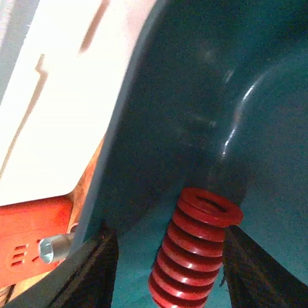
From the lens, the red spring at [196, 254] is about 0.099 metres away.
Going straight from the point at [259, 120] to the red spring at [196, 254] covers 0.065 metres.
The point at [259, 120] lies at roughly 0.112 metres from the camera.
